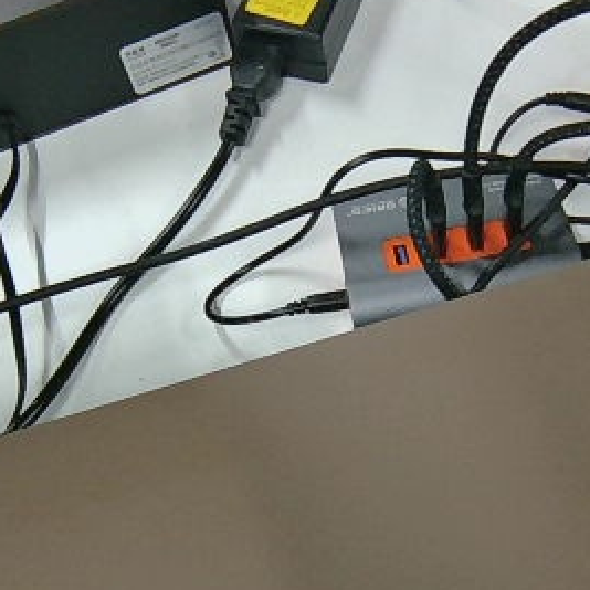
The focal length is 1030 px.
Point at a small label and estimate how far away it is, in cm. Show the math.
Location: (188, 49)
Edge pixels: (129, 73), (227, 33)
Size in pixels = √((227 - 129)² + (73 - 33)²) = 106 px
Actual size ≈ 4.9 cm
Distance = focal length · actual size / size in pixels = 1030 · 4.9 / 106 = 47.6 cm
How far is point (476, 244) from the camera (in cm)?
40.4
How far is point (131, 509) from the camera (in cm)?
32.9
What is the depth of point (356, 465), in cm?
32.8
